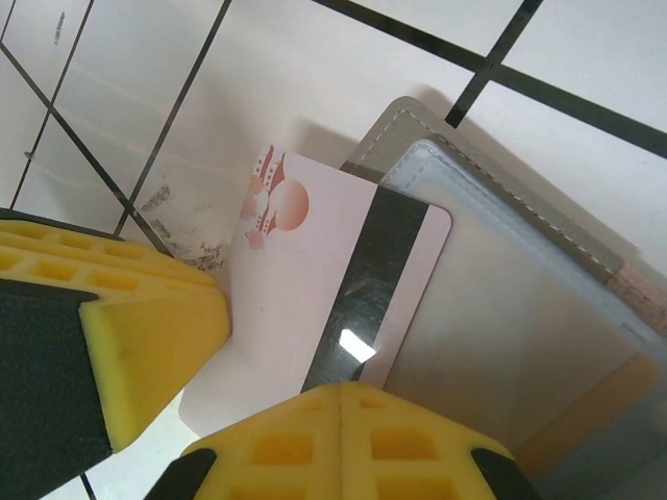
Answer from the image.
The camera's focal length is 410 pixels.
The estimated depth of the flat grey bifold card holder near column 500, row 314 from the camera is 8.4 centimeters.
The distance from the flat grey bifold card holder near column 500, row 314 to point column 461, row 198 is 2.6 centimeters.
Comparing point column 383, row 143 with point column 438, row 431, the object at greater depth is point column 383, row 143.
